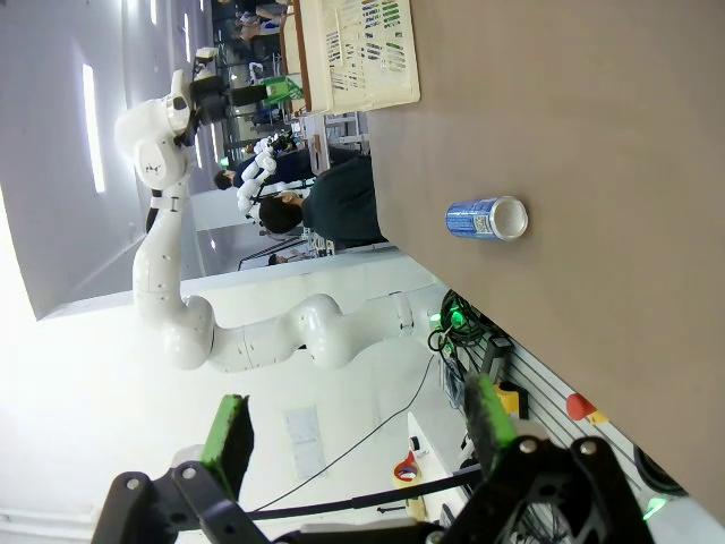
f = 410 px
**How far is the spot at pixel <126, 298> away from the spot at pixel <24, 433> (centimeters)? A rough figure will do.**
126 cm or so.

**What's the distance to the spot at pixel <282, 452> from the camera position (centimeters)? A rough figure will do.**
Close to 224 cm.

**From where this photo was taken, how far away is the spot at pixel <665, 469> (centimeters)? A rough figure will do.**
Roughly 27 cm from the viewpoint.

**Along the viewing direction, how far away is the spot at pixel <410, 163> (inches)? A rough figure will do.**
The depth is 32 in.

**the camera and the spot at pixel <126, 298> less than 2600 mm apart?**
Yes

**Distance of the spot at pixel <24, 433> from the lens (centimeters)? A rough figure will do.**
About 182 cm.

